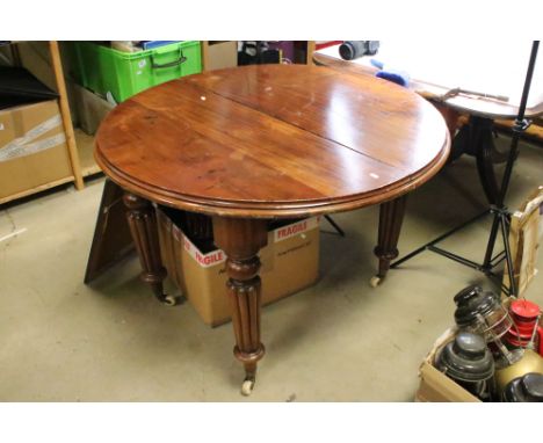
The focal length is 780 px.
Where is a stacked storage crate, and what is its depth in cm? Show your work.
Location: (132, 67)
Edge pixels: (73, 72), (201, 62)
Apparent span = √((201 − 73)² + (72 − 62)²) = 128 px
True span ≈ 61.6 cm
Depth = focal length × true span / apparent span = 780 × 61.6 / 128 = 375.4 cm
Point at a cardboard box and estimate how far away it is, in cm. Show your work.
Location: (211, 273)
Edge pixels: (168, 271), (318, 259)
Apparent span = √((318 − 168)² + (271 − 259)²) = 150 px
True span ≈ 55.4 cm
Depth = focal length × true span / apparent span = 780 × 55.4 / 150 = 288.1 cm
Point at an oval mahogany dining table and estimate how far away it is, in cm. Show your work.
Location: (266, 162)
Edge pixels: (113, 180), (447, 135)
Apparent span = √((447 − 113)² + (180 − 135)²) = 337 px
True span ≈ 104.9 cm
Depth = focal length × true span / apparent span = 780 × 104.9 / 337 = 242.8 cm
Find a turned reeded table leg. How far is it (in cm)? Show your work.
Location: (244, 287)
Edge pixels: (239, 219), (248, 393)
Apparent span = √((248 − 239)² + (393 − 219)²) = 174 px
True span ≈ 52.4 cm
Depth = focal length × true span / apparent span = 780 × 52.4 / 174 = 234.9 cm
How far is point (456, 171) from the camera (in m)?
4.009
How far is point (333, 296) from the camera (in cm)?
305.0
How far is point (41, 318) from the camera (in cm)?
294.4
